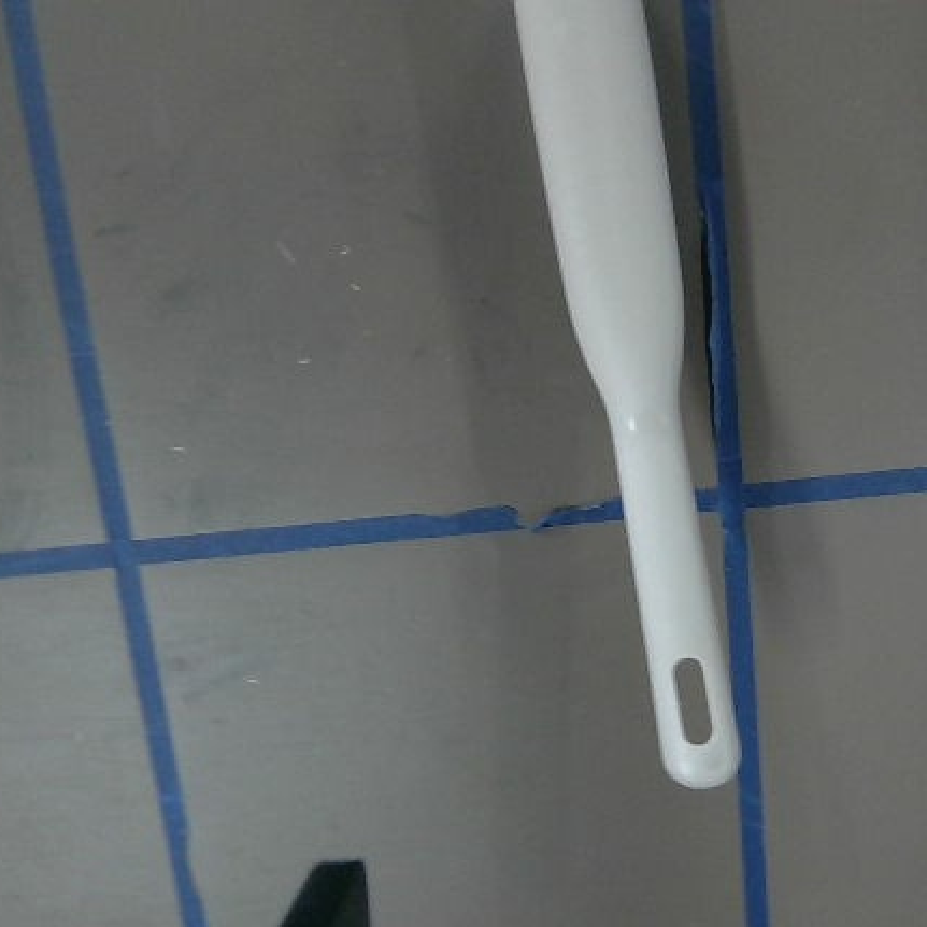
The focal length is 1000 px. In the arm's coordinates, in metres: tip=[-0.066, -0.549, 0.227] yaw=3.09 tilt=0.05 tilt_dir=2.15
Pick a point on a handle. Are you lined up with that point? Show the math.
Handle: at (669, 581)
Spot straight below the gripper: (608, 579)
Offset right in the image ≈ 0.017 m
Offset up in the image ≈ 0.014 m
Image right, in the arm's axes = (cos(yaw), sin(yaw)) = (cos(3.09), sin(3.09)) = (-0.999, 0.052)
Image up, in the arm's axes = (-sin(yaw), cos(yaw)) = (-0.052, -0.999)
Move = offset right * image right + offset up * image up = 0.017 * (-0.999, 0.052) + 0.014 * (-0.052, -0.999) = (-0.018, -0.013) m
Target = tip + move = (-0.066, -0.549) + (-0.018, -0.013) = (-0.084, -0.562) m
Distance to move = sqrt((-0.018)^2 + (-0.013)^2) = 0.022 m
Lined up (within 0.02 m)? 0.022 >= 0.02, so no
